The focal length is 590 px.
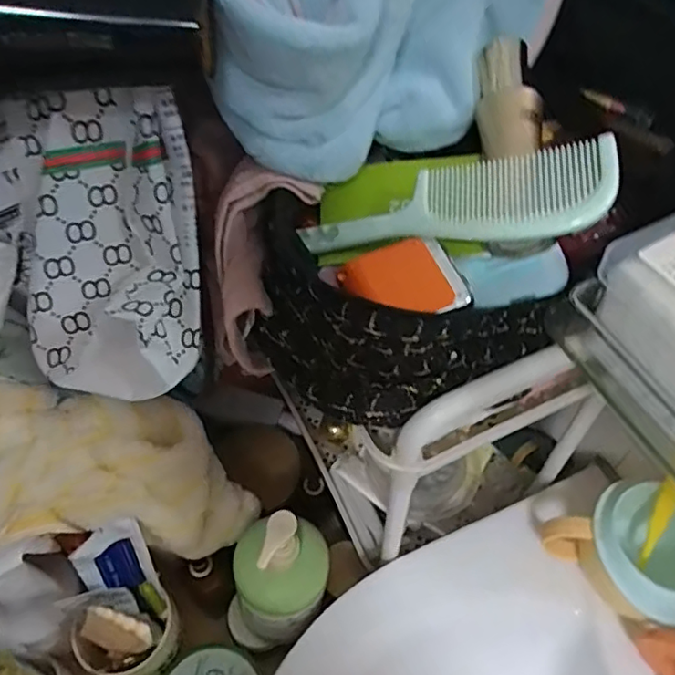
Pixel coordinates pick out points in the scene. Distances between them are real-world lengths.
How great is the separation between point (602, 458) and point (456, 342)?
29.5cm

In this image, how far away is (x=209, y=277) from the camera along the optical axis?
384 millimetres

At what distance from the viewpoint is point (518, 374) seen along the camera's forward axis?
0.314m

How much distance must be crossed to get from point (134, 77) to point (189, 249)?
96 mm

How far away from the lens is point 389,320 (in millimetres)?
287

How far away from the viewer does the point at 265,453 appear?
635 mm

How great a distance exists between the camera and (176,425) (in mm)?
469

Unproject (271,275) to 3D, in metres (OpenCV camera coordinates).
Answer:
(-0.039, -0.037, 0.342)

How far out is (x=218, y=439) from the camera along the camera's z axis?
0.655 metres

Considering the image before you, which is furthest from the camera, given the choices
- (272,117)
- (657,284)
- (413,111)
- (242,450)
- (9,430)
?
(242,450)

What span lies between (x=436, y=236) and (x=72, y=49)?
19.9 cm

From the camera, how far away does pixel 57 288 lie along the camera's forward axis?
0.341 meters

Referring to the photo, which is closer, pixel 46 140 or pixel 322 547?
pixel 46 140

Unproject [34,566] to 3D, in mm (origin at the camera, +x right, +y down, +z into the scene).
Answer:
(-243, 184, 470)

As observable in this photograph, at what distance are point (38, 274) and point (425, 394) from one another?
229 mm

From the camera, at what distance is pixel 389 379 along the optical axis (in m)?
0.317

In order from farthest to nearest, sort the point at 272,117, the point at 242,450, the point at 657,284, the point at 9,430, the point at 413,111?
the point at 242,450, the point at 9,430, the point at 413,111, the point at 272,117, the point at 657,284

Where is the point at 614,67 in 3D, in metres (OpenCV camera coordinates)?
(0.186, -0.182, 0.393)

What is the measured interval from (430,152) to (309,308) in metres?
0.133

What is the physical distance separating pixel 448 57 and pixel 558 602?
0.405 m

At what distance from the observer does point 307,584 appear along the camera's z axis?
44.8cm

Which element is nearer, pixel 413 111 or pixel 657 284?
pixel 657 284

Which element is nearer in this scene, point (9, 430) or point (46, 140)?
point (46, 140)
